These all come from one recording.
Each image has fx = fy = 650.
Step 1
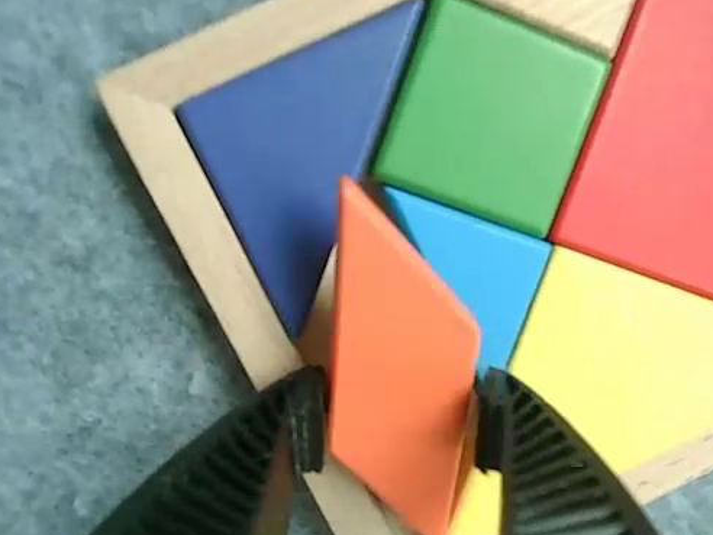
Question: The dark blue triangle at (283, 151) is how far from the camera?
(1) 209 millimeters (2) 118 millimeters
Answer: 2

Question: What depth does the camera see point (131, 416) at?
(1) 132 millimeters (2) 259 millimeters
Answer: 1

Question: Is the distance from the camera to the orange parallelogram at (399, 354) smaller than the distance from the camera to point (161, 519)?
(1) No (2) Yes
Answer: 1

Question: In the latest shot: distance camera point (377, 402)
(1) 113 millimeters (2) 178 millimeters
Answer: 1

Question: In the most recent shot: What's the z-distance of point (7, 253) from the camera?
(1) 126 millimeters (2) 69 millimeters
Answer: 1

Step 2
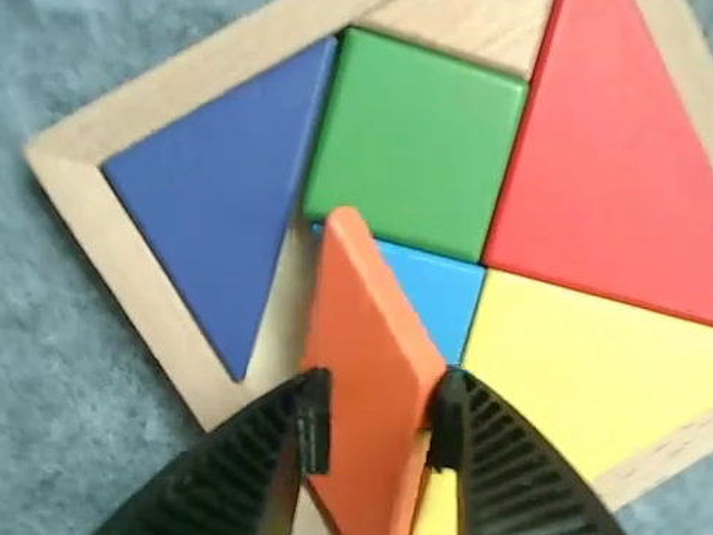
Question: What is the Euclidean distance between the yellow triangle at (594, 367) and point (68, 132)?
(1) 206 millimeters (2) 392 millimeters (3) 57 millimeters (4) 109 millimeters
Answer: 4

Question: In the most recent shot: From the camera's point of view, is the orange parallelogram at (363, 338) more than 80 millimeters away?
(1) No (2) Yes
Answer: 2

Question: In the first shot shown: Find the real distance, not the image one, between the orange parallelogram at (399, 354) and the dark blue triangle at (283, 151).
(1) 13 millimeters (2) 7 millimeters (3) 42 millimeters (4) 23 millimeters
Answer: 3

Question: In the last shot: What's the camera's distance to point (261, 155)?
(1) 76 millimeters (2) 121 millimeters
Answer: 2

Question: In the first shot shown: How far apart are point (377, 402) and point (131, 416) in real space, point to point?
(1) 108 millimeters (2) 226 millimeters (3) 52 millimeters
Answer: 3

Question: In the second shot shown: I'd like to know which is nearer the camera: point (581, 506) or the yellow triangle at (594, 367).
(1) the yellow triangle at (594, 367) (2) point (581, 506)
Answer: 2

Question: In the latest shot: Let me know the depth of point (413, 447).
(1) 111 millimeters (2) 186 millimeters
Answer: 1

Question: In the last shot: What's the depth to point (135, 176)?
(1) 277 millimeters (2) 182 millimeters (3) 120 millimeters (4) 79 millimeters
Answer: 3

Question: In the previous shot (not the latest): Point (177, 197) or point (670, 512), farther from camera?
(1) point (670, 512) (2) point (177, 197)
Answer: 1

